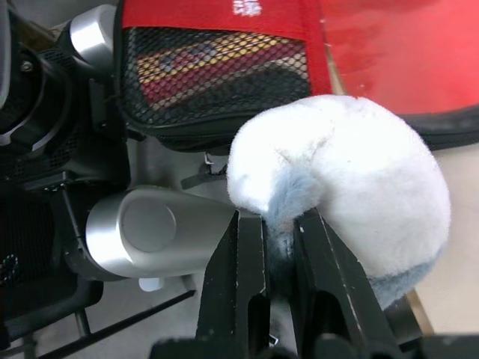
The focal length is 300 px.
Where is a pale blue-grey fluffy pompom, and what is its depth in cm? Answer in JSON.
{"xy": [345, 187], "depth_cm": 9.1}
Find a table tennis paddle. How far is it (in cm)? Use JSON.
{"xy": [213, 63], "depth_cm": 18.2}
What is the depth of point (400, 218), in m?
0.093
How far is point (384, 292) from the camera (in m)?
0.094
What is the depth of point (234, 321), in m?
0.058
